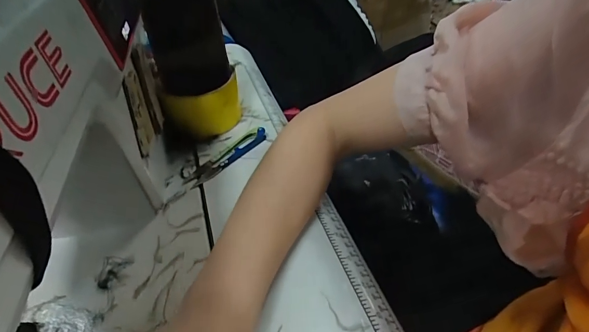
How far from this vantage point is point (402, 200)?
620 millimetres

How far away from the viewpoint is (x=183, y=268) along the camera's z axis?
0.948 ft

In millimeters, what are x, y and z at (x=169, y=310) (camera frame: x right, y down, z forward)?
(-89, 104, 261)

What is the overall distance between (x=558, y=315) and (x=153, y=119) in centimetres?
43.1

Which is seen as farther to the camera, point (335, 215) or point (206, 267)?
point (335, 215)

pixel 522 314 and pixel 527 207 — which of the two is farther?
pixel 522 314

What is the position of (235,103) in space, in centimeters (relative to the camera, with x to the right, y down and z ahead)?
(-6.9, -7.3, 42.7)

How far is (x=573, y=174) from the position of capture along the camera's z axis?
0.226 metres

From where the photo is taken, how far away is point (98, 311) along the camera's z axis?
0.265 meters

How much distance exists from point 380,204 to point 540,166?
38.4 centimetres

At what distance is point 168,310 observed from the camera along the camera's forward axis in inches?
10.29

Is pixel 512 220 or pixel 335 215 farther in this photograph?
pixel 335 215

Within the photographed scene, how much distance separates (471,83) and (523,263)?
6.72 inches

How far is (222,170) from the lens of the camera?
1.225ft

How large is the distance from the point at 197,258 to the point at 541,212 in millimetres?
256

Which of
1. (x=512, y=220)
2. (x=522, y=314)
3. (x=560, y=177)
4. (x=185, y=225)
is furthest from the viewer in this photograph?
(x=522, y=314)

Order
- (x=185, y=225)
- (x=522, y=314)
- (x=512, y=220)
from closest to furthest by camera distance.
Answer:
(x=512, y=220) < (x=185, y=225) < (x=522, y=314)

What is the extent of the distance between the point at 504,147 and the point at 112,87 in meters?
0.268

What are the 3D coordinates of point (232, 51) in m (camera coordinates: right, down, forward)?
(-0.102, -0.190, 0.605)

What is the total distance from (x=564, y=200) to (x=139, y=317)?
0.304 meters

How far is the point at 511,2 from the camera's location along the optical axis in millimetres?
236

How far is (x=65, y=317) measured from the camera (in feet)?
0.863

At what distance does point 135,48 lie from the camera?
0.317 meters
